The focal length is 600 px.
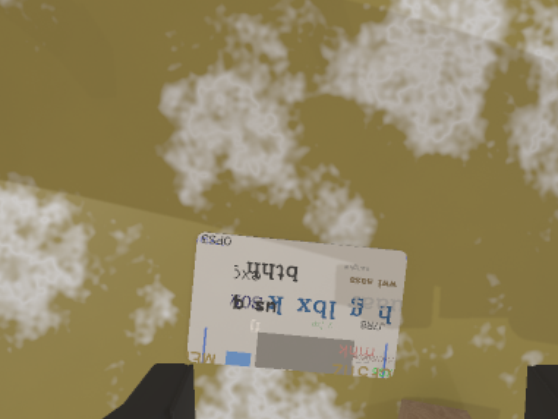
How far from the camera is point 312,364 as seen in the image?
0.250 meters

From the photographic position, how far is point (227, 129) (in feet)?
0.782

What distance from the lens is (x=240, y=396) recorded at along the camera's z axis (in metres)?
0.253

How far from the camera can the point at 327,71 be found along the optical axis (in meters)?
0.235

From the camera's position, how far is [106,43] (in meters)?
0.234

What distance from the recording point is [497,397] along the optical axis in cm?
25.2

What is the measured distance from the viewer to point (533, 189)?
0.241m

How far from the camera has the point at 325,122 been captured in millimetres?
238

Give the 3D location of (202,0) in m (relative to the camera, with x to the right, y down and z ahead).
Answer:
(-0.030, -0.082, 0.232)

